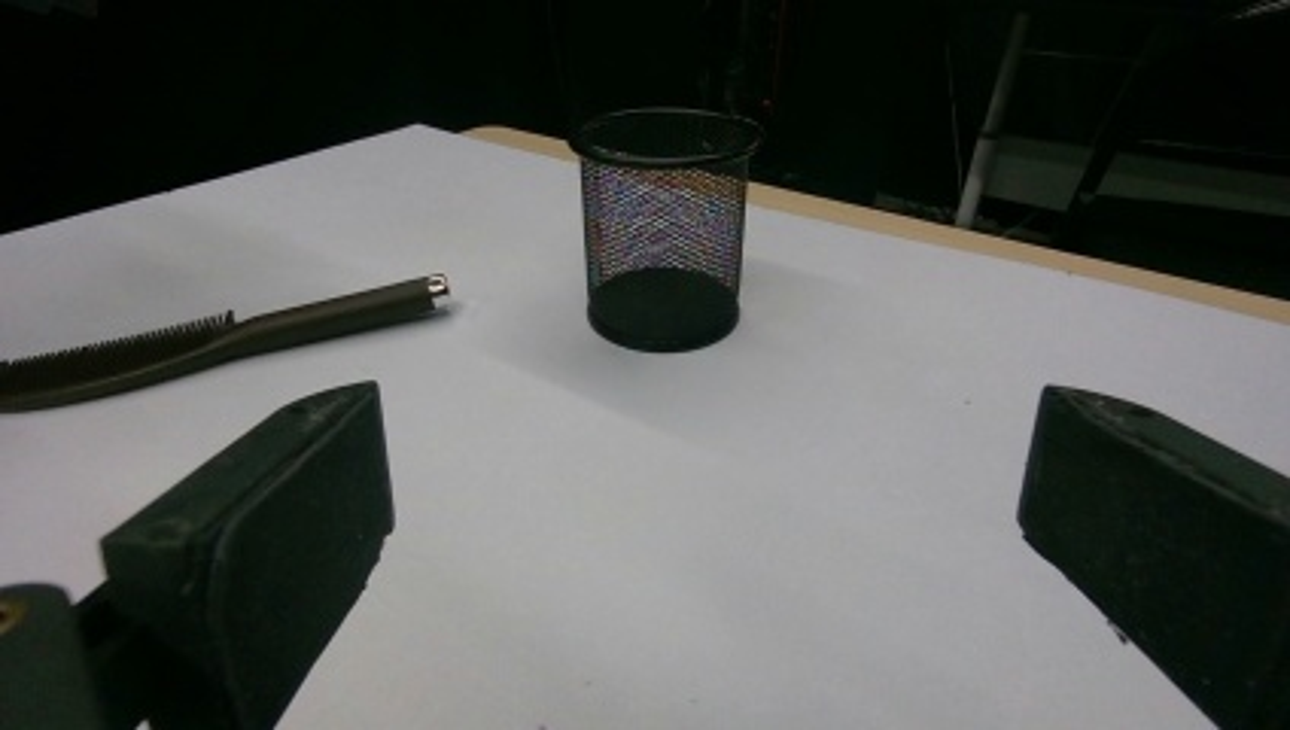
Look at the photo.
- How wide is the cup, so I know how far to open the claw?
[a] 0.05 m
[b] 0.07 m
[c] 0.11 m
- b
- Report the depth value at the cup.
[a] 0.52 m
[b] 0.17 m
[c] 0.92 m
[d] 0.30 m
- d
- Next: overall length of the cup.
[a] 0.03 m
[b] 0.27 m
[c] 0.13 m
[d] 0.06 m
- c
- Estimate the distance that separates the comb at (196, 342) and the cup at (664, 229).
[a] 0.13 m
[b] 0.24 m
- b
